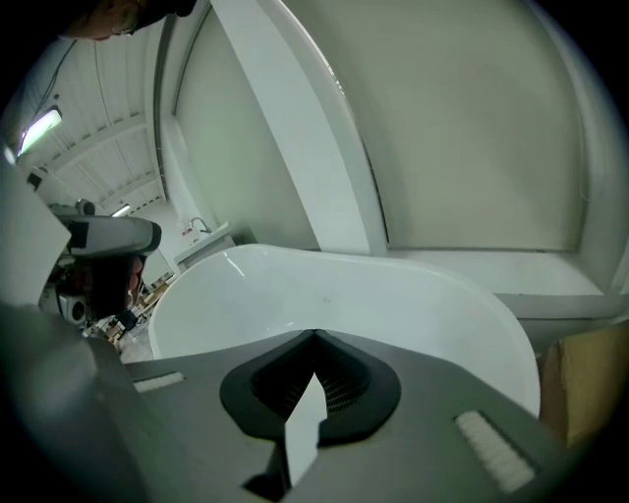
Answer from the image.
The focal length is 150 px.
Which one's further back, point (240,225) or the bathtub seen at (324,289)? Point (240,225).
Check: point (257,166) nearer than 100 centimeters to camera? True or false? True.
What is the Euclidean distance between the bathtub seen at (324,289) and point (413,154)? 59.8 centimeters.
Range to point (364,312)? 53.2 centimeters.
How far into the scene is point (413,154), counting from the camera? 37.1 centimeters.
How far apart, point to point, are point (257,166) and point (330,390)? 98.6 centimeters.
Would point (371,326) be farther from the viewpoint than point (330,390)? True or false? True.
